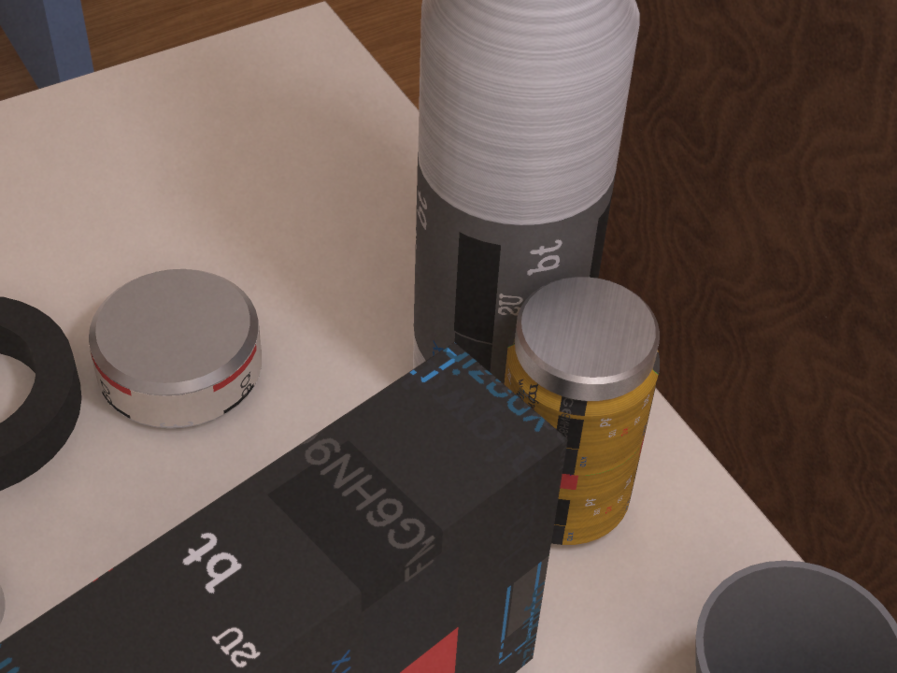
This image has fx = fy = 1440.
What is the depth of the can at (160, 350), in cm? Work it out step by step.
Real span ≈ 8.3 cm
Edge pixels: (93, 362), (259, 334)
Span in the image = √((259 - 93)² + (362 - 334)²) = 168 px
Distance from the camera = focal length · real span / span in the image = 1440 · 8.3 / 168 = 71.1 cm
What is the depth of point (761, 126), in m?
1.004
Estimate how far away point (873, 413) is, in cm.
101.1
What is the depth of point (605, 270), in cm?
128.5
